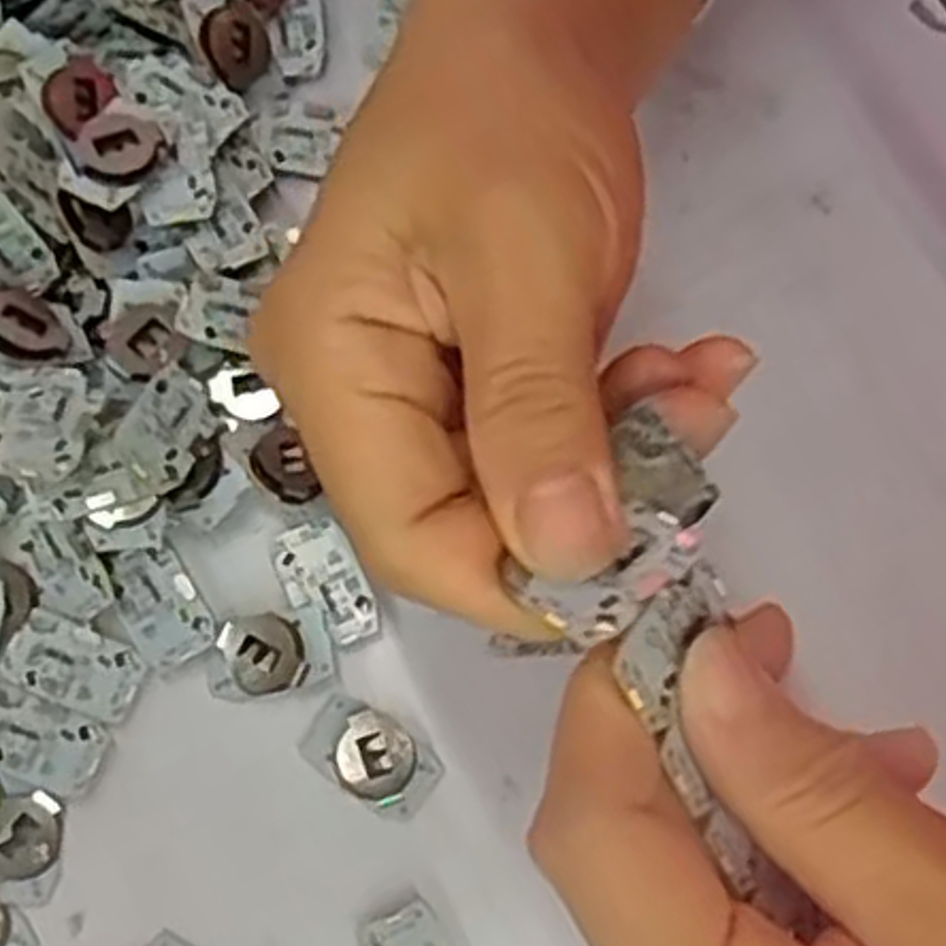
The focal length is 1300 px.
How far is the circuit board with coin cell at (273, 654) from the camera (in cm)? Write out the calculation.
Opposite edges: (216, 654), (336, 654)
Real size ≈ 2.7 cm
Size in the image = 336 - 216 = 120 px
Depth = focal length × real size / size in the image = 1300 × 2.7 / 120 = 29.3 cm
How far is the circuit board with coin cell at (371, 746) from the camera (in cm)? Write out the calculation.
Opposite edges: (319, 709), (420, 802)
Real size ≈ 3.1 cm
Size in the image = √((420 - 319)² + (802 - 709)²) = 137 px
Depth = focal length × real size / size in the image = 1300 × 3.1 / 137 = 29.4 cm
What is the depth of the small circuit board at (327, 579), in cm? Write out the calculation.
Opposite edges: (293, 526), (357, 648)
Real size ≈ 3.2 cm
Size in the image = √((357 - 293)² + (648 - 526)²) = 138 px
Depth = focal length × real size / size in the image = 1300 × 3.2 / 138 = 30.1 cm
